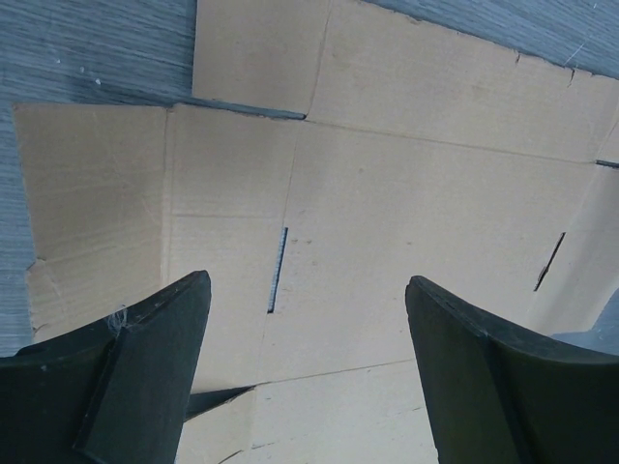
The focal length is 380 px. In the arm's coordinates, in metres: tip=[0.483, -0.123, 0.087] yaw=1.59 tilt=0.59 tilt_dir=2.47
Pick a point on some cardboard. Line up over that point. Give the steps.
Cardboard: at (258, 47)
Going straight down, the gripper lands at: (255, 214)
Gap right in the picture ~ 0.005 m
Gap up in the picture ~ 0.083 m
Picture right, in the arm's axes = (cos(yaw), sin(yaw)) = (cos(1.59), sin(1.59)) = (-0.019, 1.000)
Picture up, in the arm's axes = (-sin(yaw), cos(yaw)) = (-1.000, -0.019)
Move = gap right * picture right + gap up * picture up = 0.005 * (-0.019, 1.000) + 0.083 * (-1.000, -0.019) = (-0.083, 0.003) m
New position = tip + move = (0.483, -0.123) + (-0.083, 0.003) = (0.400, -0.120) m
Distance to move = sqrt((-0.083)**2 + 0.003**2) = 0.083 m
Already lined up (within 0.02 m)? 0.083 >= 0.02, so no
